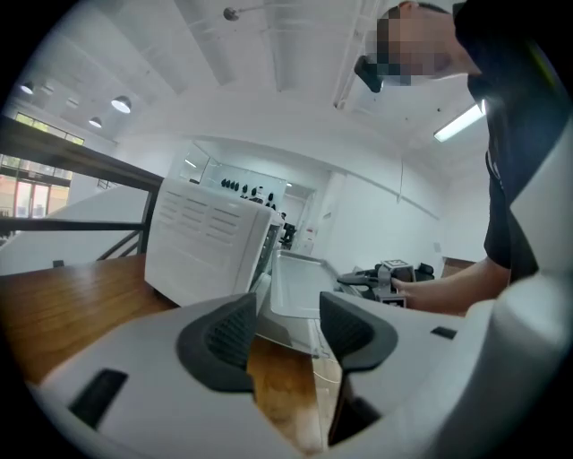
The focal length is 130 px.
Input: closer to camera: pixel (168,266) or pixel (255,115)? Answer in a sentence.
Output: Looking at pixel (168,266) and pixel (255,115), the camera sits closer to pixel (168,266).
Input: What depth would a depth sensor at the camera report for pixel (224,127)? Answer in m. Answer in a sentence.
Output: Pixel (224,127) lies at roughly 2.04 m from the camera.
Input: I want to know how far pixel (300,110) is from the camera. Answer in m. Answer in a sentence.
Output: The depth of pixel (300,110) is 2.00 m.
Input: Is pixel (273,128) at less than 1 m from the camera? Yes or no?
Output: no
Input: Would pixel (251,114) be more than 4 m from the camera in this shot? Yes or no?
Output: no
